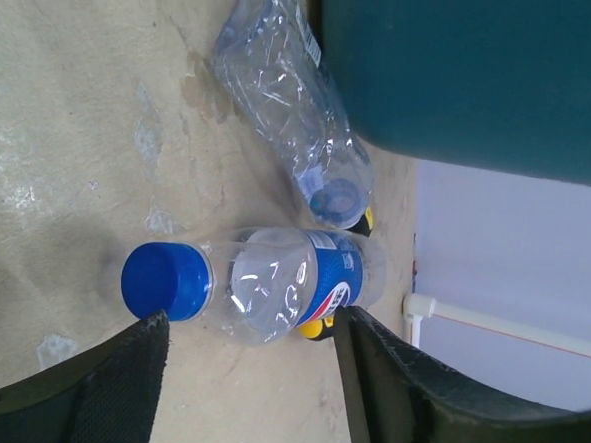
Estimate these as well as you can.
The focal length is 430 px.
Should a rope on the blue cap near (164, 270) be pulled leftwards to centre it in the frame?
no

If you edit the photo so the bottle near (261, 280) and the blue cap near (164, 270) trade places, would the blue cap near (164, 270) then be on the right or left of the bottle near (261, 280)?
right

